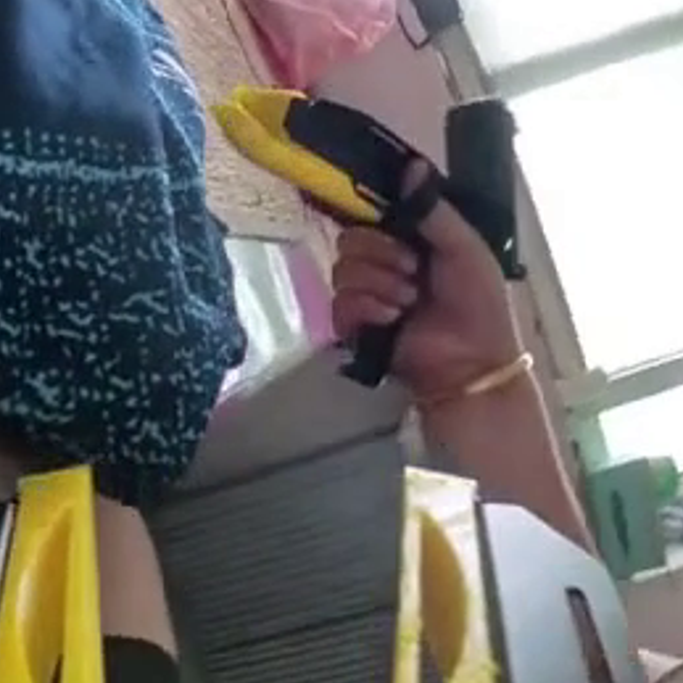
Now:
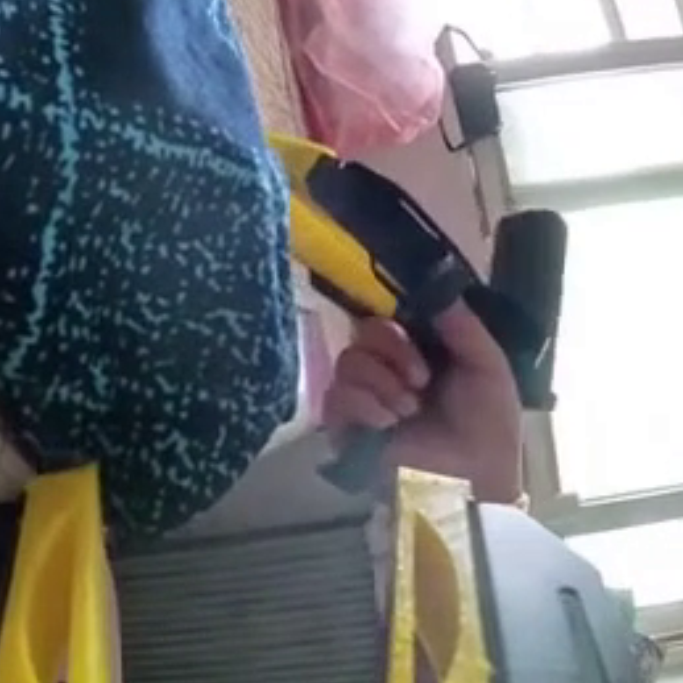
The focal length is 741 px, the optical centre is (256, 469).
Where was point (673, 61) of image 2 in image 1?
out of view
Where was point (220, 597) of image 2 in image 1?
[273, 526]
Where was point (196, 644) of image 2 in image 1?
[258, 576]
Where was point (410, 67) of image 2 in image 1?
out of view
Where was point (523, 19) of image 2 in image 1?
out of view
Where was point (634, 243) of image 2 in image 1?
[628, 104]
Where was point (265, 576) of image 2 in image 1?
[312, 498]
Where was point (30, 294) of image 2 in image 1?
out of view
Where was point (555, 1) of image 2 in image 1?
out of view
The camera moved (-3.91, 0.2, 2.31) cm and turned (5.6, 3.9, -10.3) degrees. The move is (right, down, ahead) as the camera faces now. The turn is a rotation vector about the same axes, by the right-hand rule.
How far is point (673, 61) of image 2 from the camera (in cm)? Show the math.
Same point in image 1: out of view, so can't triangulate
Depth ≈ 176.8 cm
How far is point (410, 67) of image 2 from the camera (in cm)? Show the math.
Same point in image 1: out of view, so can't triangulate
Depth ≈ 141.7 cm
